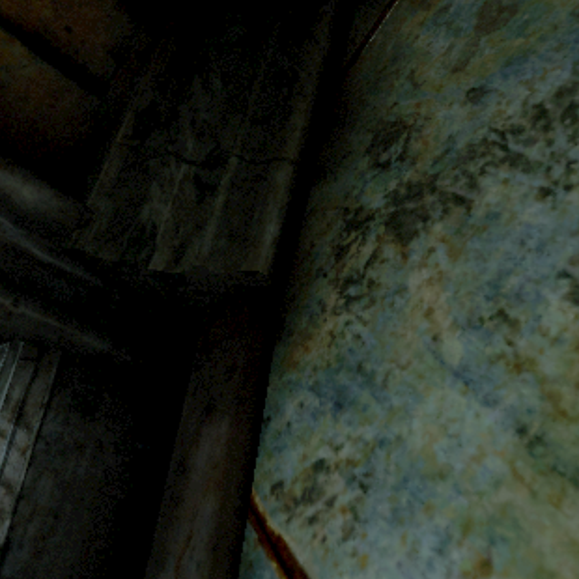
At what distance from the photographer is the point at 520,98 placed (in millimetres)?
809

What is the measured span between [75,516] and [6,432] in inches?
6.3

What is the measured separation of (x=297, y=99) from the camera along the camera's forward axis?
1.03m

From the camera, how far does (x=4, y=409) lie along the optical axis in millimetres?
912

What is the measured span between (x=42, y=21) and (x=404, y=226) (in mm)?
730

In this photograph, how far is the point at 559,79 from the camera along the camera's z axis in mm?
775

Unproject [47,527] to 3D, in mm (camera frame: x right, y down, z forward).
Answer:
(-344, 331, 864)

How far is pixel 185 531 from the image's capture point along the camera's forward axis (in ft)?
2.83

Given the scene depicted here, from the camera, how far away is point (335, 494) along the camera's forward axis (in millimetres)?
750

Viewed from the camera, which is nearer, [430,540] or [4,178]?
[430,540]

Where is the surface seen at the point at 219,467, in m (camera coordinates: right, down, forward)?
(-0.10, 0.25, 0.87)

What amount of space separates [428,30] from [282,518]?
2.69ft

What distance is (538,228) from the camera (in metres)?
0.70

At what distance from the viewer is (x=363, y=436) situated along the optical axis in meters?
0.76

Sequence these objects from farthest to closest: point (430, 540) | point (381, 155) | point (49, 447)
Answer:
point (381, 155), point (49, 447), point (430, 540)

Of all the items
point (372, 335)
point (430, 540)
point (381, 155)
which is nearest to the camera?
point (430, 540)

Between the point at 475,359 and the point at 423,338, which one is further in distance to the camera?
the point at 423,338

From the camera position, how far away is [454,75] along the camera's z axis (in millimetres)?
923

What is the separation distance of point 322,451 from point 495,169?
43cm

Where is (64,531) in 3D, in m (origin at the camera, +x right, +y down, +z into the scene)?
(-0.33, 0.34, 0.88)

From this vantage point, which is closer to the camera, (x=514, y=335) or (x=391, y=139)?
(x=514, y=335)

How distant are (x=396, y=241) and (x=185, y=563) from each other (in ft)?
1.72

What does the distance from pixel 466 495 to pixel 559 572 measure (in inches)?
4.2
